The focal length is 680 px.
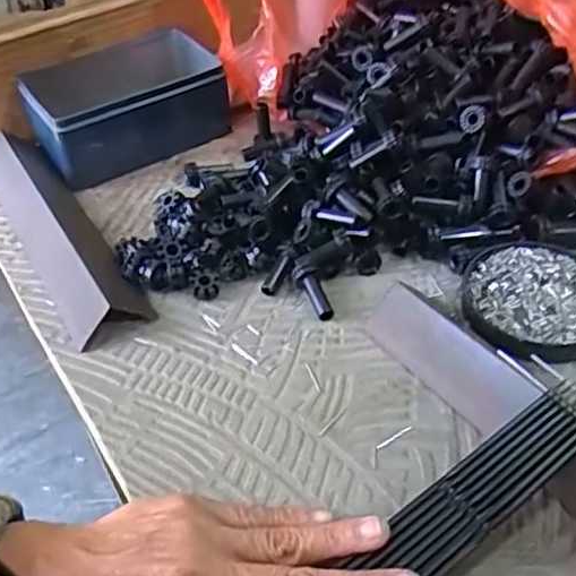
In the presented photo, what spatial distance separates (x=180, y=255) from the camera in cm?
43.3

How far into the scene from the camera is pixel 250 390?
0.372 meters

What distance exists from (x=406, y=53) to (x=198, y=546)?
378mm

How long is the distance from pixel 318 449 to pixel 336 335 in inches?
3.10

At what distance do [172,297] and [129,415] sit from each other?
0.296ft

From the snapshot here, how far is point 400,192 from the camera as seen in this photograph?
0.449m

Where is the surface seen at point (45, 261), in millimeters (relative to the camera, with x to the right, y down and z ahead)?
(-163, -18, 455)

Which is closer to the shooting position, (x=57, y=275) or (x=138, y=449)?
(x=138, y=449)

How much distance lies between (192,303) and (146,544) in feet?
0.550

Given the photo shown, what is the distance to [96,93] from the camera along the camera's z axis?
57.7 centimetres

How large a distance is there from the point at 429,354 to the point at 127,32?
0.390 m

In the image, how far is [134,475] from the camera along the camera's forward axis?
338 mm

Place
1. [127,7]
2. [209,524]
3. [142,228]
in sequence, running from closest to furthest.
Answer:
[209,524]
[142,228]
[127,7]

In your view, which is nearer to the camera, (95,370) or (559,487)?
(559,487)

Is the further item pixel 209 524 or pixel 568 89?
pixel 568 89

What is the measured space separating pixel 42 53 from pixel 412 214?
1.081 feet

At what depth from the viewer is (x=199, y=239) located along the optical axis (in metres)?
0.438

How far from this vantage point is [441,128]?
0.465 meters

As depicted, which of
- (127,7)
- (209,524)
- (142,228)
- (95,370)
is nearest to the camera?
(209,524)

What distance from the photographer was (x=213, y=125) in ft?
1.900

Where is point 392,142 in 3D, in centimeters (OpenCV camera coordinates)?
(7.0, -9.8, 45.3)

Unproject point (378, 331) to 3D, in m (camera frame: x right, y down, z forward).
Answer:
(0.052, 0.025, 0.394)

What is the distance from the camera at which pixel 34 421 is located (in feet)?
4.560
